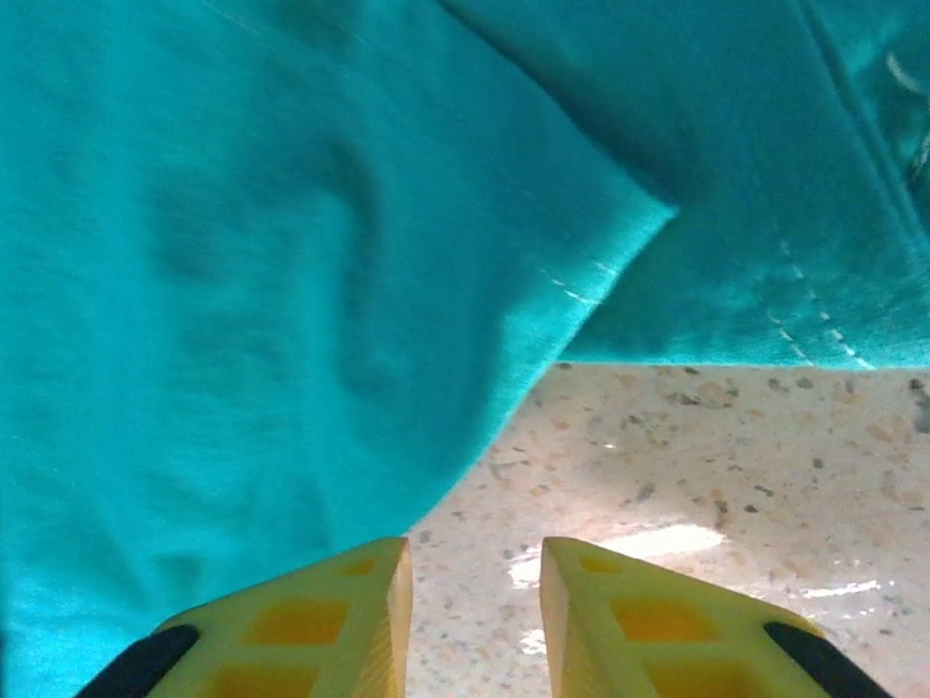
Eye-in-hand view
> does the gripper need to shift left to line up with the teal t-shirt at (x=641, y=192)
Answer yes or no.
No.
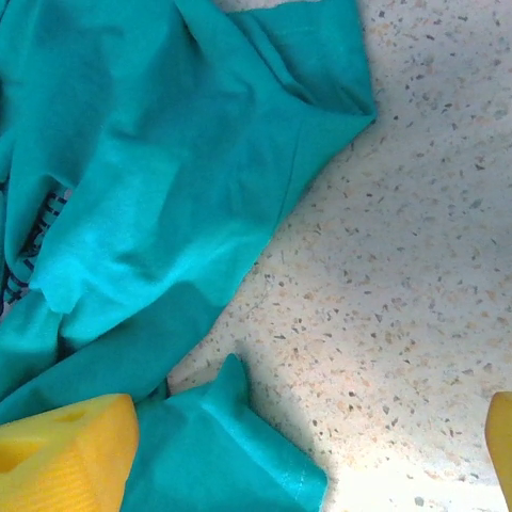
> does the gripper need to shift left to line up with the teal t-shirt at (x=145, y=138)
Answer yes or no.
Yes.
